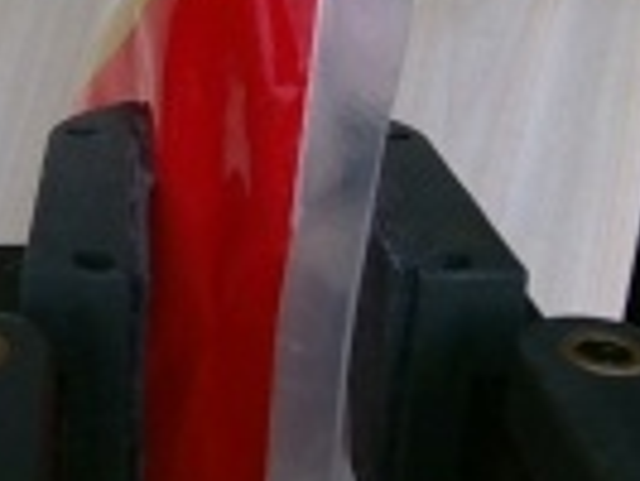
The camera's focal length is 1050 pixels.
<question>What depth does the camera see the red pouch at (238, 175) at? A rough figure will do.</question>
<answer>About 95 millimetres from the camera.</answer>
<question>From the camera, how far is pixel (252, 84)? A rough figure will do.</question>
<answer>Approximately 95 millimetres.</answer>
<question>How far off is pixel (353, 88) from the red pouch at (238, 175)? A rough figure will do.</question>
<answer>It's about 13 millimetres.</answer>
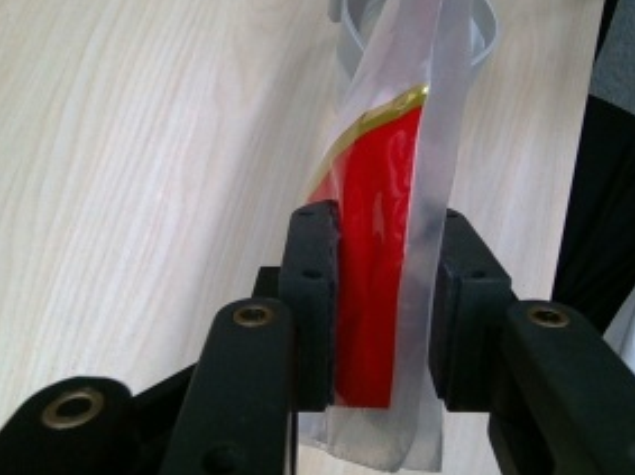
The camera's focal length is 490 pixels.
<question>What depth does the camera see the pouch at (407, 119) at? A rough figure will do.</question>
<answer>About 94 millimetres from the camera.</answer>
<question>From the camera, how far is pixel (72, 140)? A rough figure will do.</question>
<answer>Approximately 349 millimetres.</answer>
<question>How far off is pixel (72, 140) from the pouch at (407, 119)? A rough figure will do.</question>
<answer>It's about 319 millimetres.</answer>
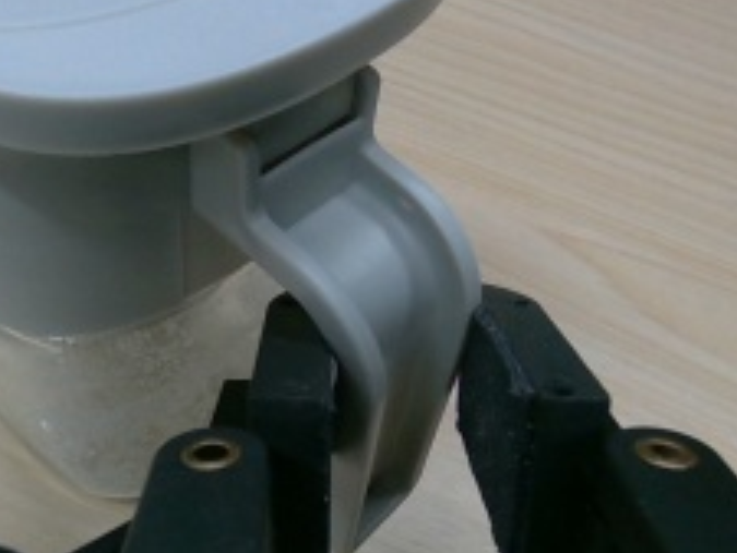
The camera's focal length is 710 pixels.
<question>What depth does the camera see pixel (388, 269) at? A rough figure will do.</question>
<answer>About 91 millimetres from the camera.</answer>
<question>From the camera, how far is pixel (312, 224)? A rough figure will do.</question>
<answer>Approximately 88 millimetres.</answer>
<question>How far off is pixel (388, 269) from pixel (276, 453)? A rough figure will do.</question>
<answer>It's about 28 millimetres.</answer>
